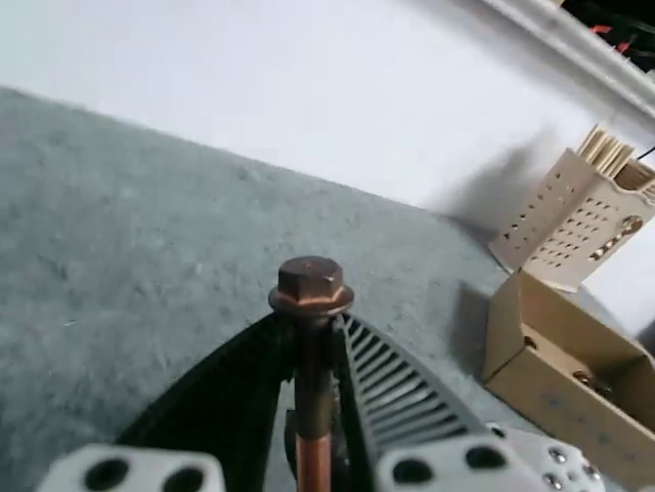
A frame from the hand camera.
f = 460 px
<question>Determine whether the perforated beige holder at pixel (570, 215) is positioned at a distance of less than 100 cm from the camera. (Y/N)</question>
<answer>Y.</answer>
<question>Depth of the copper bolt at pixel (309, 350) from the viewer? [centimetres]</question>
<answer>12 cm.</answer>
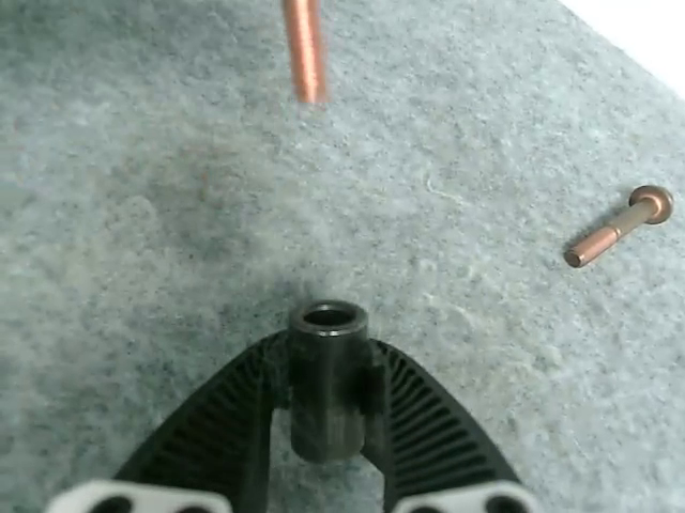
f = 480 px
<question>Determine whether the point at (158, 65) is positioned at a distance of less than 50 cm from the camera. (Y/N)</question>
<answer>Y.</answer>
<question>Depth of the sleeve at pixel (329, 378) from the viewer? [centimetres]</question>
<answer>11 cm.</answer>
